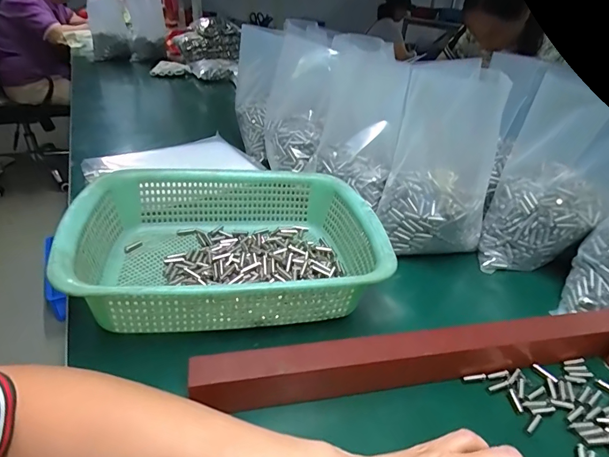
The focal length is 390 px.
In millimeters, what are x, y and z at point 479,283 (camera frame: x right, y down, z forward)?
(233, 73, 519)

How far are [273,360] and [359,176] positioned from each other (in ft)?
0.979

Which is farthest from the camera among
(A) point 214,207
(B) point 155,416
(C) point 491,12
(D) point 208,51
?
(D) point 208,51

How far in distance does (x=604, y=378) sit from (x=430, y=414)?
16.6 centimetres

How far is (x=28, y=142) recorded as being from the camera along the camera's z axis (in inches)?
76.38

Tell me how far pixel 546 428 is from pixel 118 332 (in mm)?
353

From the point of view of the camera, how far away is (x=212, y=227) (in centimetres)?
49.3

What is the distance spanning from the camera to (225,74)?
1.232 meters

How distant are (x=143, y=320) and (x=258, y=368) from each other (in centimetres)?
10.9

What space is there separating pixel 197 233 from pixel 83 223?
0.139 m

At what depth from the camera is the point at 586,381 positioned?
343 mm

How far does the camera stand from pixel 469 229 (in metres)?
0.463

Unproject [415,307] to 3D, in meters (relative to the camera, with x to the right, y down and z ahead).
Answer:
(0.145, 0.103, 0.509)

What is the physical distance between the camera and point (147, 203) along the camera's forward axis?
1.542 ft

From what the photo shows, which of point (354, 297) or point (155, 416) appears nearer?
point (155, 416)

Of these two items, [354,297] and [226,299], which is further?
[354,297]

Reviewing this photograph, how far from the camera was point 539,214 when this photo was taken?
44.6 centimetres

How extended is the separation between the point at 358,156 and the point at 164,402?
0.419 meters

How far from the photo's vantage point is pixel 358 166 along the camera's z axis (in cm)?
53.0

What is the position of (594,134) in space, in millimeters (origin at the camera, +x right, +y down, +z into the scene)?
(293, -95, 393)

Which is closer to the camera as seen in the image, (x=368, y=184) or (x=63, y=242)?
(x=63, y=242)

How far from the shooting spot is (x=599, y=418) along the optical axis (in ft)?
1.016

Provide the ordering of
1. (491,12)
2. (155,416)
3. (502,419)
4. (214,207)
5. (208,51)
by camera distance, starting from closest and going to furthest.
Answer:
(155,416), (502,419), (214,207), (491,12), (208,51)
